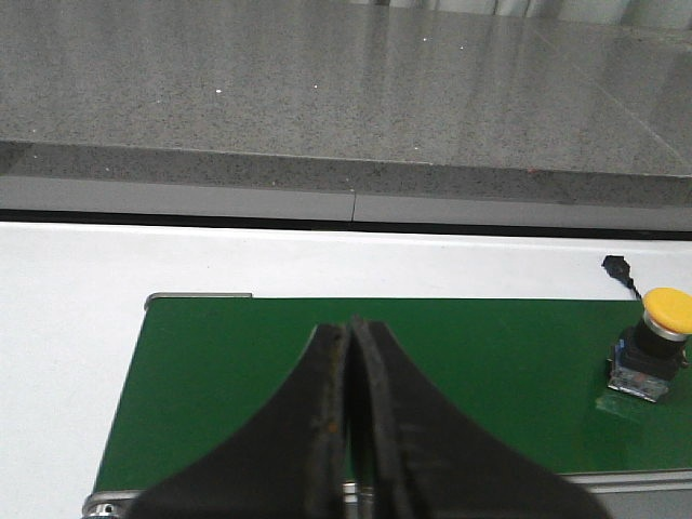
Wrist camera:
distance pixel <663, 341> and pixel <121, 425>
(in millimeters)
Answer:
338 mm.
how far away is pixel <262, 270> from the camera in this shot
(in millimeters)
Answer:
542 mm.
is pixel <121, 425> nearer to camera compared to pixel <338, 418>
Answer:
No.
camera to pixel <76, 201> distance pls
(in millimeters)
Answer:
572 mm.
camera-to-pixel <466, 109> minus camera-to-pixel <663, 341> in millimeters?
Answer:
344 mm.
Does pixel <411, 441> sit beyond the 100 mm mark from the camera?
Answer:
No.
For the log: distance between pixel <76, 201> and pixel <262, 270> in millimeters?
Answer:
218 mm.
